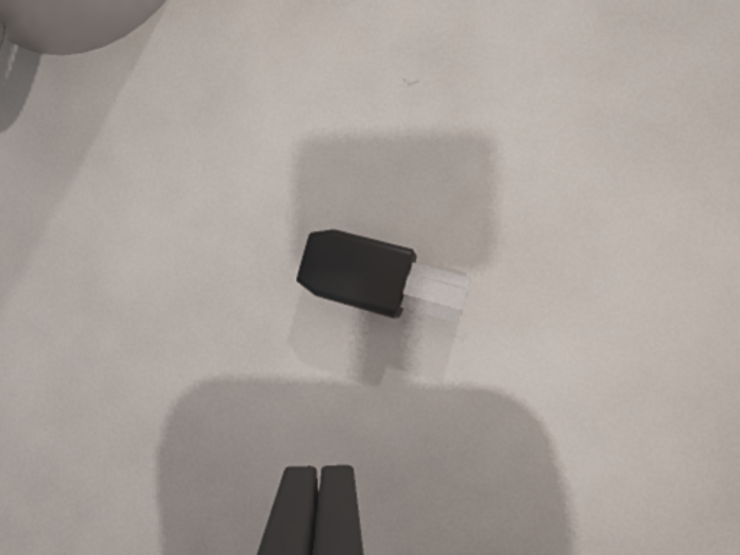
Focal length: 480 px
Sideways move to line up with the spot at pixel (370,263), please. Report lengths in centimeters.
Best guess: 1 cm right.

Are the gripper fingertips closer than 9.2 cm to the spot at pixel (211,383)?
yes

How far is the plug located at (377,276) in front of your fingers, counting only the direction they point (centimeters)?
Close to 4 cm.

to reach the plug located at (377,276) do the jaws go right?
yes

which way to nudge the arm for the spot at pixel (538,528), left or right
Right, judging by the image.

